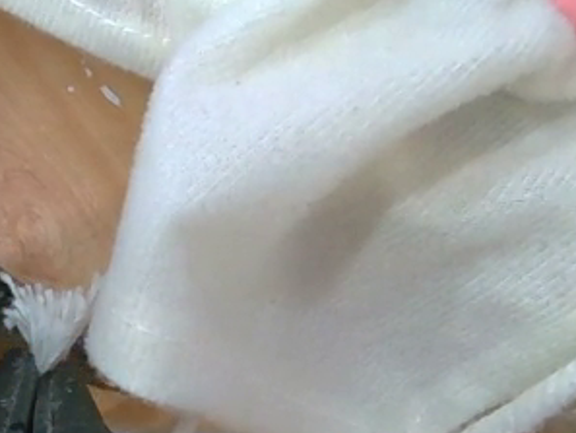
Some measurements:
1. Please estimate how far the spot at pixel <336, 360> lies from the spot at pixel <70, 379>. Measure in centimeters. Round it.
4 cm
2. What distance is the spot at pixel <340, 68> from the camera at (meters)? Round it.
0.12 m
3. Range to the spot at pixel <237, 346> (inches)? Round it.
5 in
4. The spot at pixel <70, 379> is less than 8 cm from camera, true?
no
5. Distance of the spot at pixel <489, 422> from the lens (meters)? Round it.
0.15 m
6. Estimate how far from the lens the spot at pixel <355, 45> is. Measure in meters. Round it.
0.12 m
